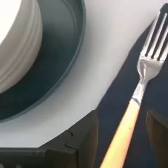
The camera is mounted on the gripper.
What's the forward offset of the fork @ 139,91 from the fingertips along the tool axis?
4.2 cm.
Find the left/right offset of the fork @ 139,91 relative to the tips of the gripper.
Right: 1.9 cm.
